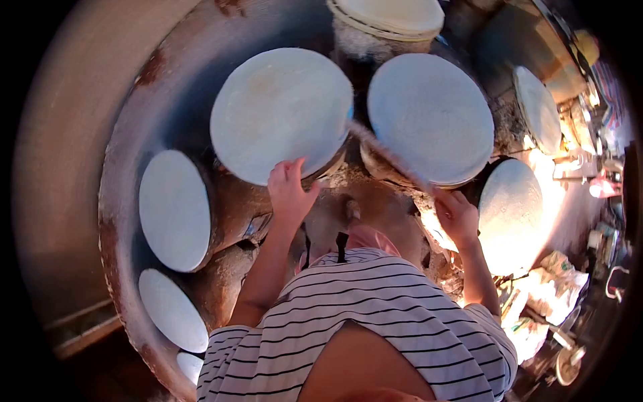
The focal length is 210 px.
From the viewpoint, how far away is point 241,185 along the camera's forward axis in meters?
0.686

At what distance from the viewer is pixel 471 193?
0.520 meters

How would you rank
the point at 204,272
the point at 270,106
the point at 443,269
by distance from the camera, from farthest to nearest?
the point at 443,269, the point at 204,272, the point at 270,106

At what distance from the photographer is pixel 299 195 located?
0.397 meters

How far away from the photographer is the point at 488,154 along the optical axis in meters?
0.432

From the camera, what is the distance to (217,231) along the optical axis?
1.630 ft

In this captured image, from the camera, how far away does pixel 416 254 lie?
1257 mm

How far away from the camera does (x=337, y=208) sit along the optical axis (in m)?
1.266

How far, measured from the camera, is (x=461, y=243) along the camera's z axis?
324mm

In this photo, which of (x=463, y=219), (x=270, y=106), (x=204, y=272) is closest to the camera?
(x=463, y=219)

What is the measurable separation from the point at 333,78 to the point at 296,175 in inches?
10.17

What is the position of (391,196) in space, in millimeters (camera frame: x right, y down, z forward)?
(425, 13, 1280)

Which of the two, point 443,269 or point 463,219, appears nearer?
point 463,219

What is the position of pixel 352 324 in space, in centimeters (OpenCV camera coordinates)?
(3.0, 14.2, 19.3)

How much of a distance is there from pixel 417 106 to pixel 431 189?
0.709 ft

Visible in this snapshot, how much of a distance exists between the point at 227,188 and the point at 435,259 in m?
1.138

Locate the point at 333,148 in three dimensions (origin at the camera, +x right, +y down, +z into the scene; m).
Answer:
(0.019, -0.103, 0.453)

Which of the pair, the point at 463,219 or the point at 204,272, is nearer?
the point at 463,219

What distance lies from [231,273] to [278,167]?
0.632m

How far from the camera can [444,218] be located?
1.197 ft

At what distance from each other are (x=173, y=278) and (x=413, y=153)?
2.670 feet

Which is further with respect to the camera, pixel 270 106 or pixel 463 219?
pixel 270 106

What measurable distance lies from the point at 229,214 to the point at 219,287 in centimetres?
32.9
